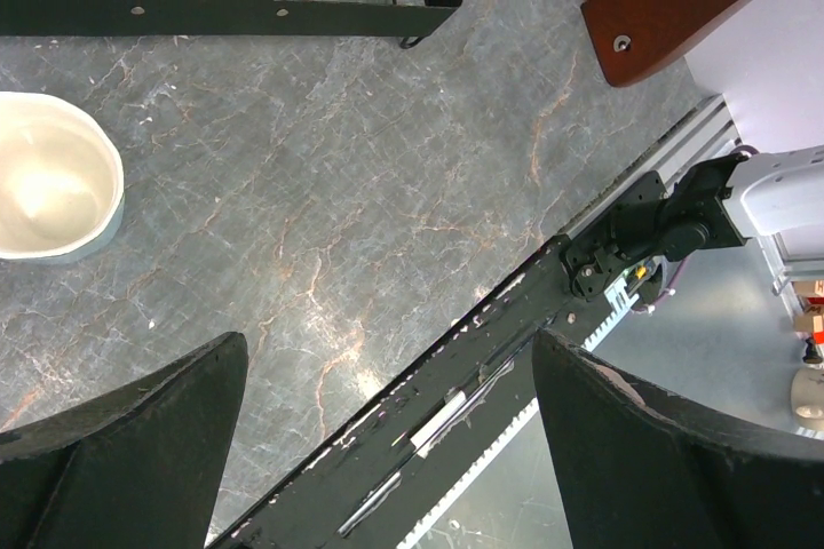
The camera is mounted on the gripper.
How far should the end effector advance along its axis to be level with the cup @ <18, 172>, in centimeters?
16.9
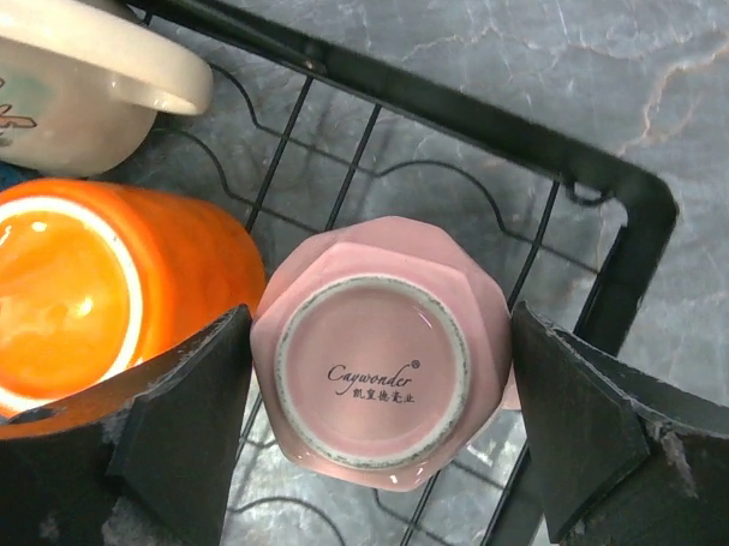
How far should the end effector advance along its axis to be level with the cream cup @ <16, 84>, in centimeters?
7.9
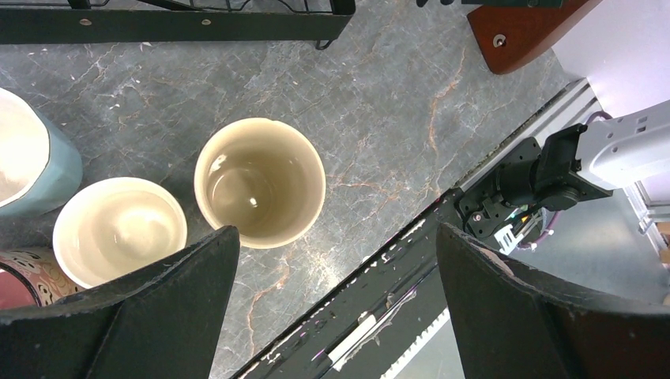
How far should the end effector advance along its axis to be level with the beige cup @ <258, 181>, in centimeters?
16.2
